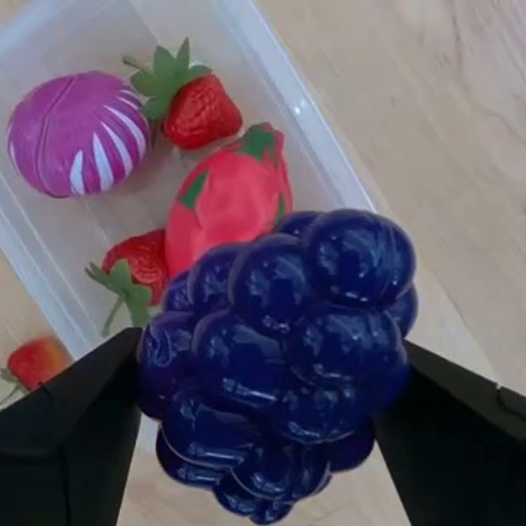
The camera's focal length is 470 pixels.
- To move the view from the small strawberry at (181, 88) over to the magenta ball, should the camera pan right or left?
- Left.
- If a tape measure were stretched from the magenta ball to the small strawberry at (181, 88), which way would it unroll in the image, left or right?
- Right.
